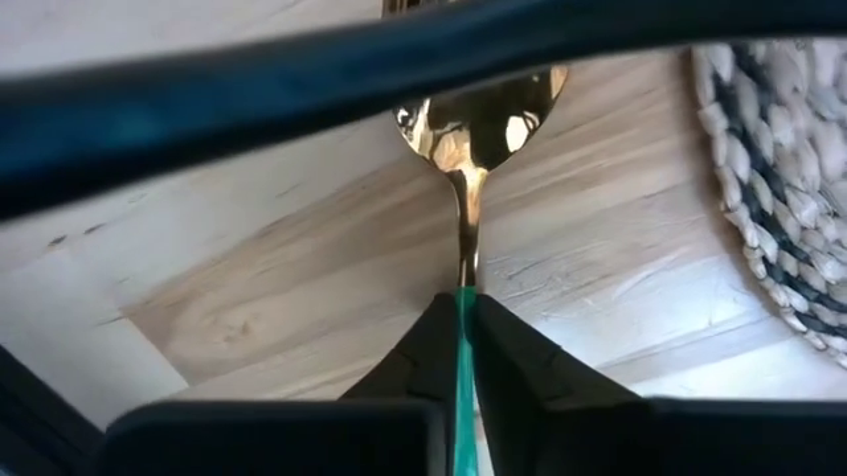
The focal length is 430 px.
<question>Estimate the distance from the camera to the green-handled spoon at (478, 132). Tell me briefly.</question>
<answer>8.9 centimeters.</answer>
<question>wrist cam: the green-handled spoon at (478, 132) above or below the jaws' center line, how far
Tell me briefly.</question>
<answer>Around 4.6 centimeters up, I think.</answer>
